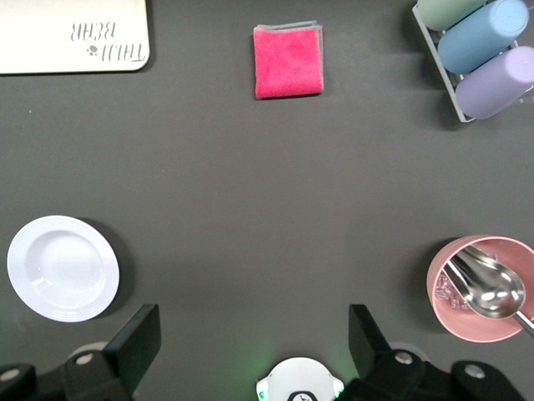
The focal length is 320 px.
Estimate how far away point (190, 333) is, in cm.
68.1
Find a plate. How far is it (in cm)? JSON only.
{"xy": [62, 267], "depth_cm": 65.4}
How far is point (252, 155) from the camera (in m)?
0.61
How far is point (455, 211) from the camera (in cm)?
61.9
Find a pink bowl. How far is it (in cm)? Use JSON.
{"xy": [467, 321], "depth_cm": 60.4}
